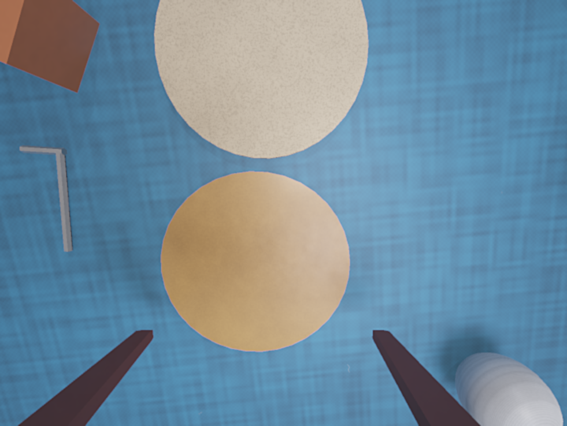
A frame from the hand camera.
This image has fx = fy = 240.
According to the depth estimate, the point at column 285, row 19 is 10.6 centimeters from the camera.
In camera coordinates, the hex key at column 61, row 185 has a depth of 11.6 centimeters.
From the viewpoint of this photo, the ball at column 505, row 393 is 10.9 centimeters away.
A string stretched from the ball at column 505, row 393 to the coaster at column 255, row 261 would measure 13.2 centimeters.
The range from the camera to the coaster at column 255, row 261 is 12.4 centimeters.
